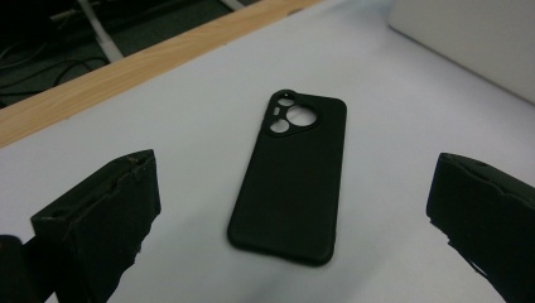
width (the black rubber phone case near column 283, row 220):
7.5cm
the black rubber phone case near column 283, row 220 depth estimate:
20.2cm
